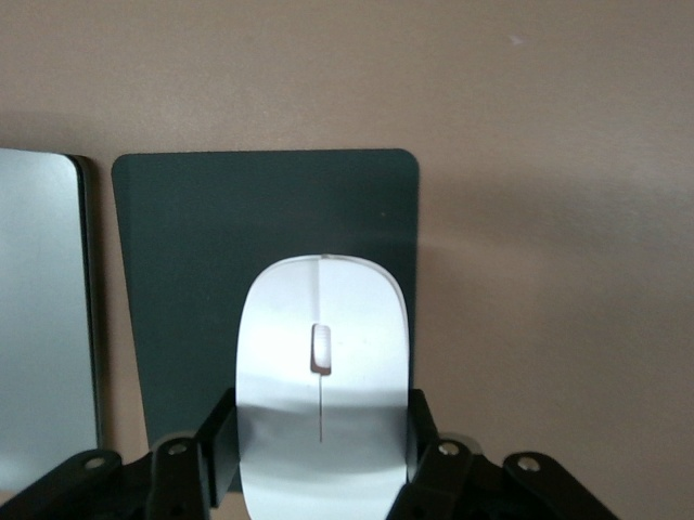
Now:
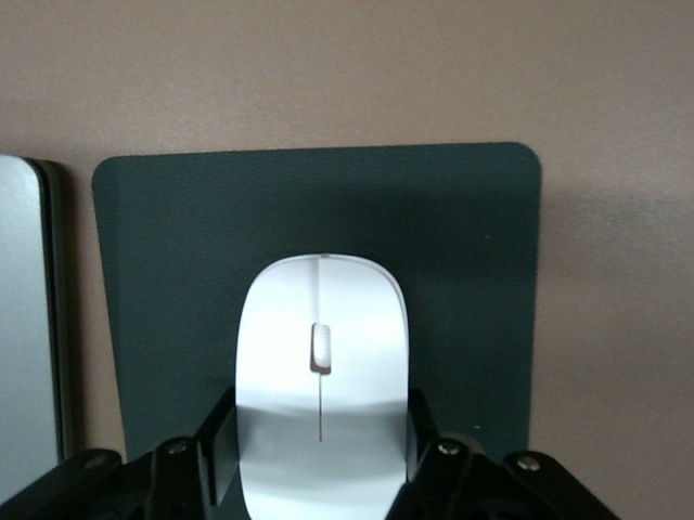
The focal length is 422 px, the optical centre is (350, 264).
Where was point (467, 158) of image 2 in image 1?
[368, 159]
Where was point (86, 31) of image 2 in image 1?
[106, 66]
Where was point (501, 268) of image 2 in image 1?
[393, 236]
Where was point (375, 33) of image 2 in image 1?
[304, 71]
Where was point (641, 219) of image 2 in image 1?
[489, 204]
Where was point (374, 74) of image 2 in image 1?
[304, 99]
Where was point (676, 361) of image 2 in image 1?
[515, 304]
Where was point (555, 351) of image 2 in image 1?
[432, 296]
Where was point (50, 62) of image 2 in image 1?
[82, 87]
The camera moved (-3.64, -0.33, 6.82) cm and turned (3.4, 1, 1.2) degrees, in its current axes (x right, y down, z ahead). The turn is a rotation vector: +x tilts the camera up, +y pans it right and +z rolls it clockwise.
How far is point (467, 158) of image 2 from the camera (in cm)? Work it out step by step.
In image 1: (368, 159)
Lens distortion: small
Corrected for the turn = (368, 159) rotated by (-3.4, -1, -1.2) degrees = (359, 185)
Parallax in x = 359 - 467 = -108 px
Pixels from centre = 359 - 350 = 9 px
Depth = (focal length * move right - pixels from centre * move ahead) / parallax = (422 * (-3.64) - 9 * 6.82) / (-108) = (-1536.08 - 61.38) / (-108) = -1597.46 / (-108) = 14.8 cm
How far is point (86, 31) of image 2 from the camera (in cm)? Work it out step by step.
In image 1: (106, 66)
Lens distortion: small
Corrected for the turn = (106, 66) rotated by (-3.4, -1, -1.2) degrees = (99, 99)
Parallax in y = 99 - 31 = 68 px
Pixels from centre = 99 - 264 = -165 px
Depth = (focal length * move down - pixels from centre * move ahead) / parallax = (422 * (-0.33) - (-165) * 6.82) / 68 = (-139.26 - (-1125.3)) / 68 = 986.04 / 68 = 14.5 cm
